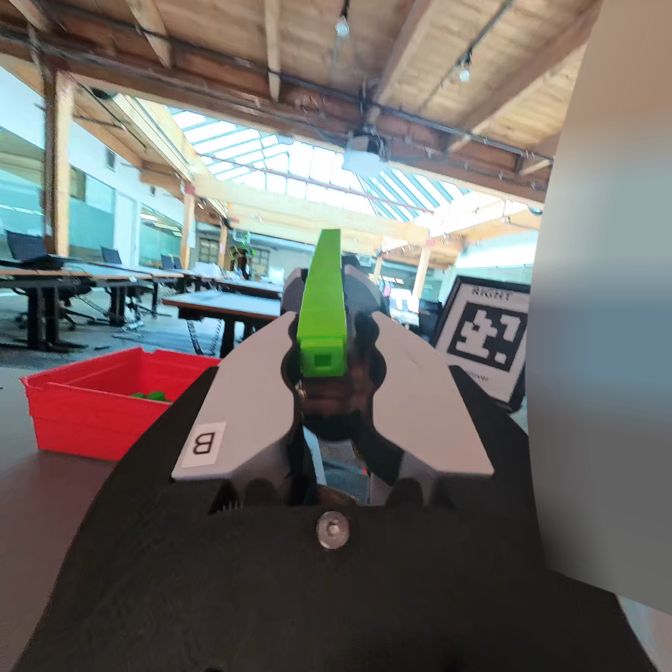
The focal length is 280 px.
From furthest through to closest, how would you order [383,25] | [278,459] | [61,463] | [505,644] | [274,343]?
[383,25], [61,463], [274,343], [278,459], [505,644]

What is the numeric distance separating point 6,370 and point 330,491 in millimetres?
724

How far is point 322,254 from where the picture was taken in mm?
150

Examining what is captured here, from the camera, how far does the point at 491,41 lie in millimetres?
2595

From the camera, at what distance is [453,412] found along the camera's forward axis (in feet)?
0.249

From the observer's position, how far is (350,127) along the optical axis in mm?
3729

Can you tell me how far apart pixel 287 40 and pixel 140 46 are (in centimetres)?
179.0

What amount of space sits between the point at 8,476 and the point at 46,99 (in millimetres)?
5085

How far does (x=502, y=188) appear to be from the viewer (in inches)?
163.81

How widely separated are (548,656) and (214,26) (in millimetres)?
4577

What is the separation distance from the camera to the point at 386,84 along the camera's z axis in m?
2.995

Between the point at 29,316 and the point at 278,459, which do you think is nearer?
the point at 278,459

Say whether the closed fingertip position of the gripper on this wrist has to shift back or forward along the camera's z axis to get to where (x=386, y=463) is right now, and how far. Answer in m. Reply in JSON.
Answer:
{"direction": "back", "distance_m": 0.072}

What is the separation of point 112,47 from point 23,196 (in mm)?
2760

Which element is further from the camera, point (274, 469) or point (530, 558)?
point (274, 469)

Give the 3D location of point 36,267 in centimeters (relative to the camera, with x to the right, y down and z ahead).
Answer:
(-222.1, -50.7, 208.9)

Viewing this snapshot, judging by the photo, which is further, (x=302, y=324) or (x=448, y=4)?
(x=448, y=4)

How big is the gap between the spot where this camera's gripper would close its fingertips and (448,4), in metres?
3.653

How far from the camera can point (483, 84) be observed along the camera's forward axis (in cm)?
306.8

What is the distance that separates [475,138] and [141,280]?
15.037 ft

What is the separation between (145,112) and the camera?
14.694 feet

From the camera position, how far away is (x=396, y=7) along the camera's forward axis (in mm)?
2455

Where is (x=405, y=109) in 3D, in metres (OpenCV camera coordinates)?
(0.886, -2.911, 3.616)

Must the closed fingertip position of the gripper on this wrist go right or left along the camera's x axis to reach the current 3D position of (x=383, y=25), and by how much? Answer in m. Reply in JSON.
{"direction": "right", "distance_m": 0.445}

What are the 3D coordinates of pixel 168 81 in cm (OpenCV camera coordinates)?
(-197.0, -298.9, 331.0)

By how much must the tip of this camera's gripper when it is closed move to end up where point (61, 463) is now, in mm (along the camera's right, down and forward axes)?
(-350, 172, 217)

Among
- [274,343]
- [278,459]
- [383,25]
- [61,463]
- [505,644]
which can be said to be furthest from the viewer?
[383,25]
